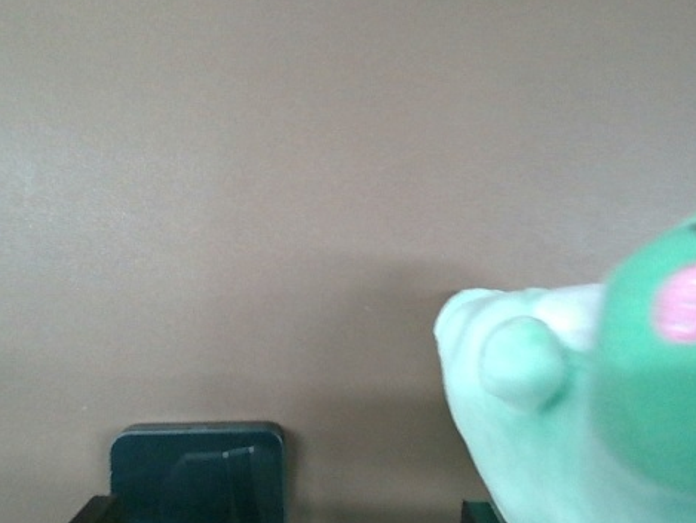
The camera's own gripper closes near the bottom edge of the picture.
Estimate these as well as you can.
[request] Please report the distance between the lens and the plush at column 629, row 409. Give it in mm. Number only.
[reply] 126
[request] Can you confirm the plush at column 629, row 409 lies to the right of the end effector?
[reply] Yes.
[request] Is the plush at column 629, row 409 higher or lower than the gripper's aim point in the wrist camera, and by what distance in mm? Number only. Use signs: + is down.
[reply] -41
